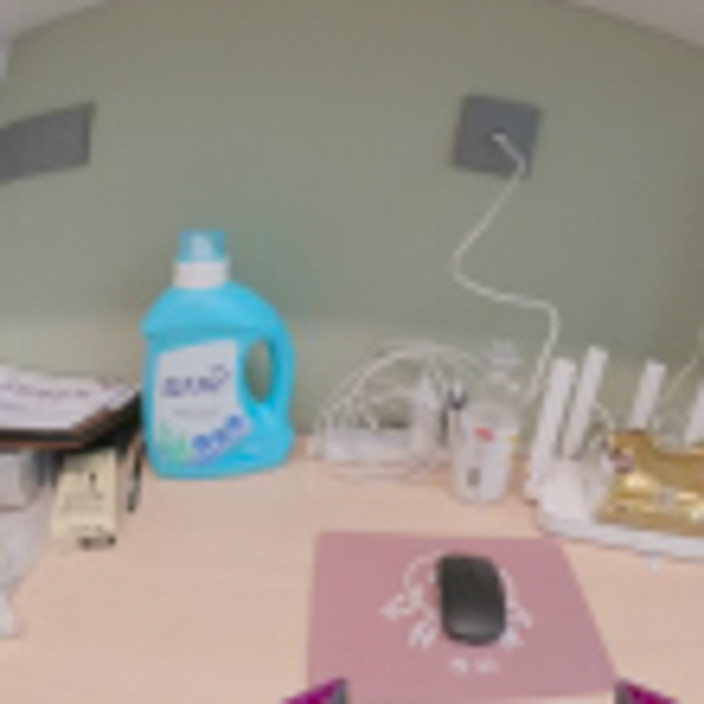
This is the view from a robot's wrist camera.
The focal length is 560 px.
depth check: the spot at [368, 649] beyond the spot at [643, 80]? Return a boolean.
False
how far away is the spot at [336, 470] from the camera in this shot
67.1 cm.
How far does the spot at [368, 649] sit from the spot at [643, 80]?
69.4 cm.
Quick one: depth of the spot at [425, 400]?
65.6 cm.
please estimate depth for the spot at [252, 611]
44.8 cm.
From the camera, how far is the spot at [444, 329]?
69.2 cm.
So is the spot at [451, 681] further from the camera than 27 cm, would you say? Return a boolean.
True
